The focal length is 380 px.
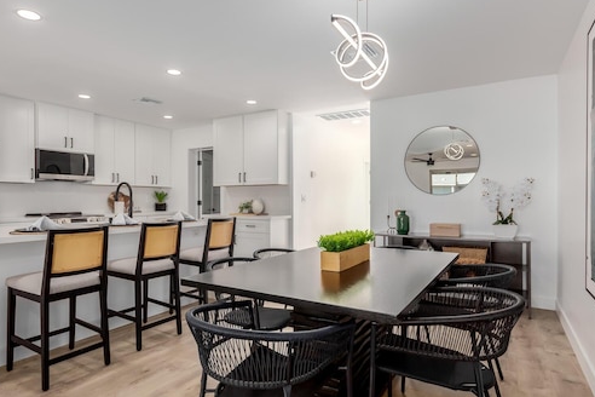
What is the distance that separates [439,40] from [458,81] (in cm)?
127

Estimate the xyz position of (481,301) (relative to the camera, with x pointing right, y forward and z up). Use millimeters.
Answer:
(975, 2096, -551)

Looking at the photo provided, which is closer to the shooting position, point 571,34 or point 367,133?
point 571,34

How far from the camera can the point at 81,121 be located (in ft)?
17.3

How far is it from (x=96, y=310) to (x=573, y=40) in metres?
4.41

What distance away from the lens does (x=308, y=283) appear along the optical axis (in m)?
1.71

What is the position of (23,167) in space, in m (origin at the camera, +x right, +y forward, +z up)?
(-3.49, 4.64, 0.39)

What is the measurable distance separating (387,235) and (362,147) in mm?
3887

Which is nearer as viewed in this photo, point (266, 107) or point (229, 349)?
point (229, 349)

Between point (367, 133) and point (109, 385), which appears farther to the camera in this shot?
point (367, 133)

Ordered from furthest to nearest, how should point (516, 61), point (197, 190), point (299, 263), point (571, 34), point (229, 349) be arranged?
point (197, 190)
point (516, 61)
point (571, 34)
point (299, 263)
point (229, 349)

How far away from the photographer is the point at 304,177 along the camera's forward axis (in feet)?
19.7

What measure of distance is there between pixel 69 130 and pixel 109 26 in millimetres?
2995

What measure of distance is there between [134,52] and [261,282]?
2579 millimetres

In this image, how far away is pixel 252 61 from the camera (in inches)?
139

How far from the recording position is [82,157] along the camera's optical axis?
523cm

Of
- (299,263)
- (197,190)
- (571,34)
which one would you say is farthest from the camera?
(197,190)

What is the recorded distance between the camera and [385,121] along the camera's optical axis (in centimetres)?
499

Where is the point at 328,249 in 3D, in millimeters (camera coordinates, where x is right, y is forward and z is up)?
(160, 2030, -272)

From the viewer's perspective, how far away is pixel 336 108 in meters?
5.55

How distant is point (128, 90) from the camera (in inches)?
171

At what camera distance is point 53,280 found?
2.29 m

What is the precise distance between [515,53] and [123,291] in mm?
4050
